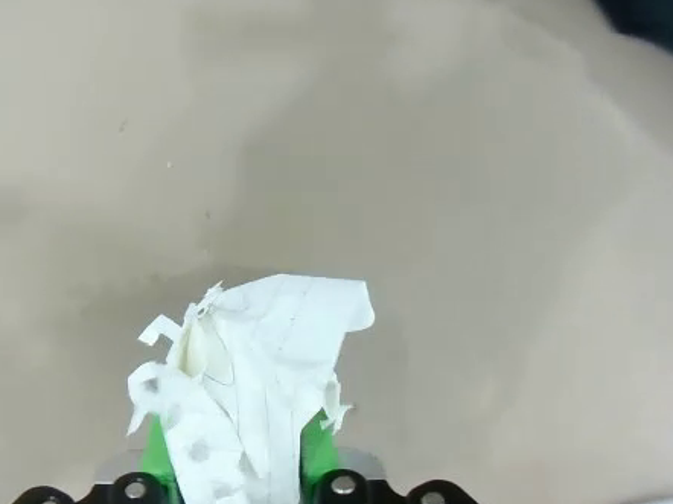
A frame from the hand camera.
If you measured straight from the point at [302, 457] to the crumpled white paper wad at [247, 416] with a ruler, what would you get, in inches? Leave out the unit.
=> 0.6
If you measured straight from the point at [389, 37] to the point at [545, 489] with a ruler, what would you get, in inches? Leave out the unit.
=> 7.7
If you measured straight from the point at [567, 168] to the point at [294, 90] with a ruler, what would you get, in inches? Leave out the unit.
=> 3.4
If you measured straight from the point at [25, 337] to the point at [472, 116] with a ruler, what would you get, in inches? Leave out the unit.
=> 6.8
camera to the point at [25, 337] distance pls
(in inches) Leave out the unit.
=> 7.1
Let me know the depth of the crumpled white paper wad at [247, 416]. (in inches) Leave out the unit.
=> 4.7
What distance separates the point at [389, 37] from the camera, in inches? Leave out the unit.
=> 5.8
